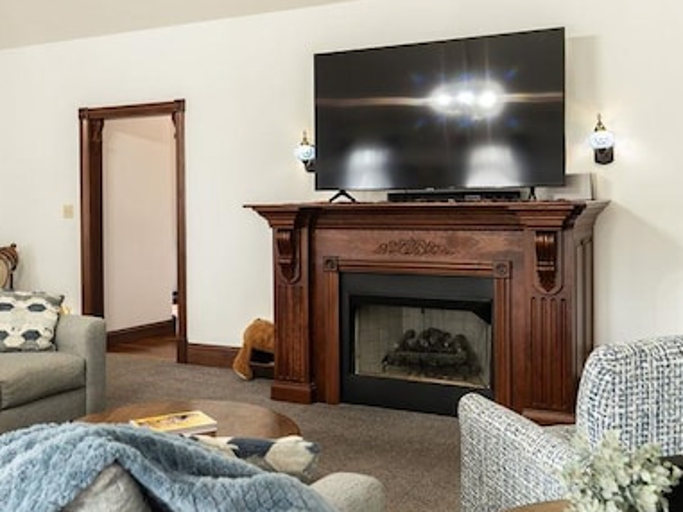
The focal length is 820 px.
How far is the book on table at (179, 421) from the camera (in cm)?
298.0
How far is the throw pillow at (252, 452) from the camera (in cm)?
184.3
